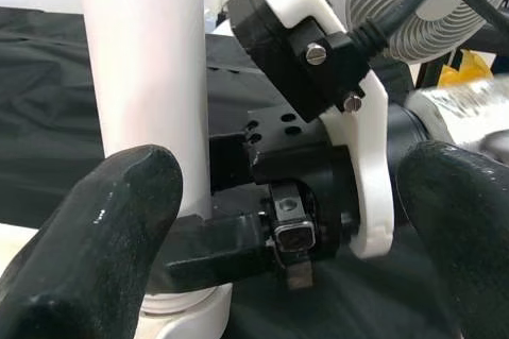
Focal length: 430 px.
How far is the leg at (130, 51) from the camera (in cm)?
15.9
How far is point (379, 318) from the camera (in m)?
0.205
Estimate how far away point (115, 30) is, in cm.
15.0
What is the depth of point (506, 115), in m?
0.158
